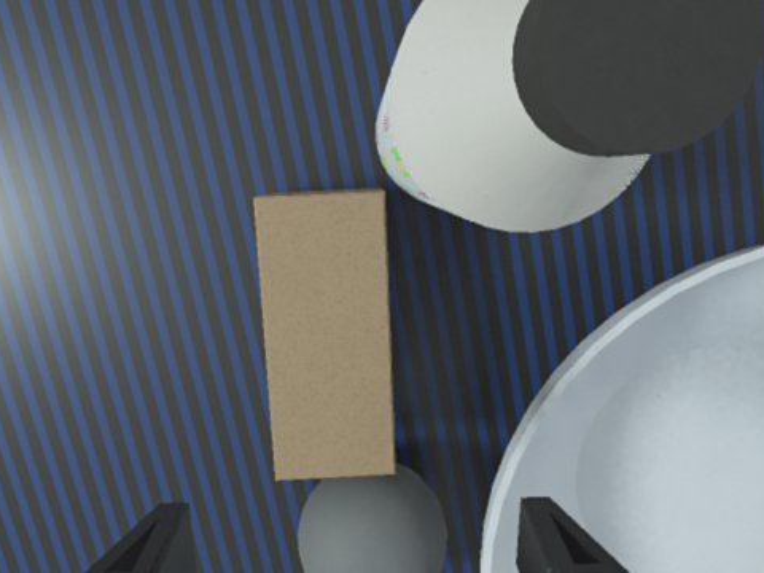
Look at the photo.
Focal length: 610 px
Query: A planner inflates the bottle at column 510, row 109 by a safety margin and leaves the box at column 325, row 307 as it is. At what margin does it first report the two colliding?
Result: 7 millimeters
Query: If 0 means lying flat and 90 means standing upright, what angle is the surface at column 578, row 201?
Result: 64°
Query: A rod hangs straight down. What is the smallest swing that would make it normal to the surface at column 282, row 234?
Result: 0°
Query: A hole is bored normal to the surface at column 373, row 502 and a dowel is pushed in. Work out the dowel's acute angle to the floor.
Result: 35°
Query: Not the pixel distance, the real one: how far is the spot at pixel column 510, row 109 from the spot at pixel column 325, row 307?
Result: 131 millimeters
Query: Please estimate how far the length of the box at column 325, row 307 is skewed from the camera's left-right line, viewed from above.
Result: 88°
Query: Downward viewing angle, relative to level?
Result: 79°
